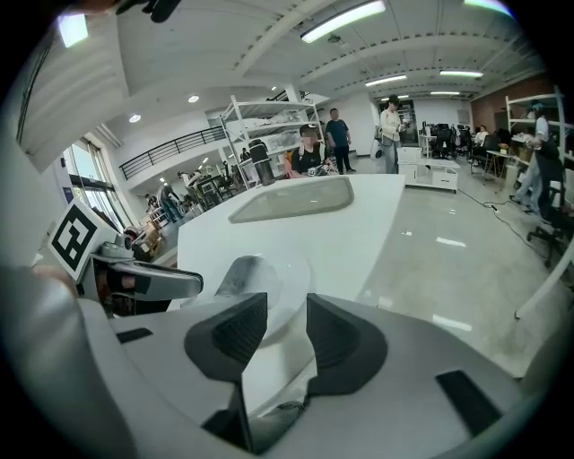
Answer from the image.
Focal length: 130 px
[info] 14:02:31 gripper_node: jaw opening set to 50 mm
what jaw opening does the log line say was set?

50 mm

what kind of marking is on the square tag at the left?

it has a blocky black and white pattern, like a printed fiducial marker.

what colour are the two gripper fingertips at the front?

black

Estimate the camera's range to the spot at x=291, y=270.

166 mm

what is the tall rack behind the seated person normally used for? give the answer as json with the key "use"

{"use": "storing things on shelves"}

